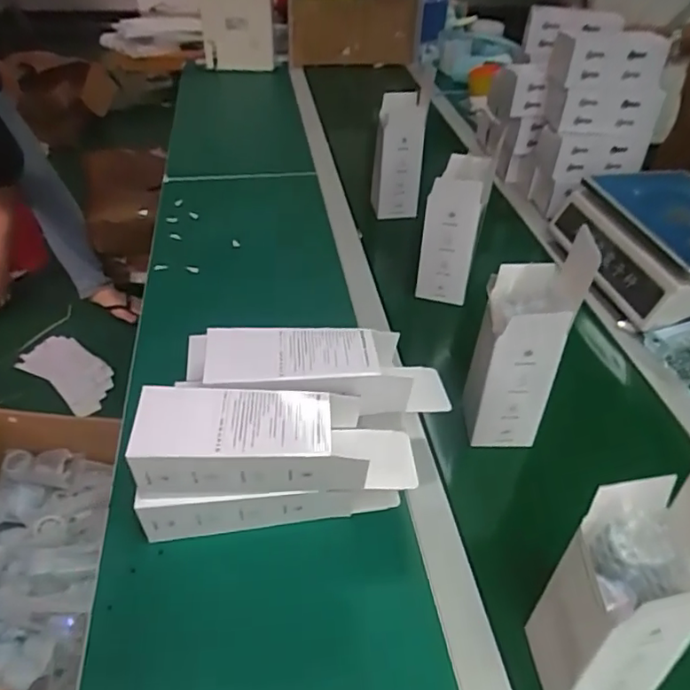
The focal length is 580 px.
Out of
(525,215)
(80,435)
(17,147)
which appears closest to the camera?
(525,215)

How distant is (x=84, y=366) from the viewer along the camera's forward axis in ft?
5.792

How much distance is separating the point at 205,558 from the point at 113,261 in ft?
5.294

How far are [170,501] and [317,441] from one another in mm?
144

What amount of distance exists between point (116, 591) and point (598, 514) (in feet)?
1.354

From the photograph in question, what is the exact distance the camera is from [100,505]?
47.17 inches

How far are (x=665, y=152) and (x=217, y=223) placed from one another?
185.5 cm

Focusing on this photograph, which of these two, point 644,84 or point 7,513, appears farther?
point 7,513

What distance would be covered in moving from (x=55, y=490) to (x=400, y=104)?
106.3 cm

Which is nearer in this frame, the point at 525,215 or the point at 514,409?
the point at 514,409

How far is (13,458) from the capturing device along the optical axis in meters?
1.274

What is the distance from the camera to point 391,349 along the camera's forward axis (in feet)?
2.072

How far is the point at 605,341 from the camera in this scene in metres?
0.867

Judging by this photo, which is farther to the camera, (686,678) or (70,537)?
(70,537)

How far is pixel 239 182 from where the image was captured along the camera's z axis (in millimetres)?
1159

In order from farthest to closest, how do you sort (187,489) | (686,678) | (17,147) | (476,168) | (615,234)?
(17,147)
(615,234)
(476,168)
(686,678)
(187,489)

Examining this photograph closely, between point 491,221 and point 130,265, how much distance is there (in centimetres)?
125.8

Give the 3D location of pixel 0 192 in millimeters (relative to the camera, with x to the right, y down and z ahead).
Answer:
(-1026, -456, 1738)

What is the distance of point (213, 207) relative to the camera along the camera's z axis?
1.034 meters

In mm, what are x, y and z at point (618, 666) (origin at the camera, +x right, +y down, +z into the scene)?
(187, 220, 399)

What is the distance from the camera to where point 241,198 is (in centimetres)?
108.7

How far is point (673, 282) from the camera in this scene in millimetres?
763

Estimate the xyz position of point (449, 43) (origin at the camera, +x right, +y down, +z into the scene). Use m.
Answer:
(0.314, -0.907, 1.757)
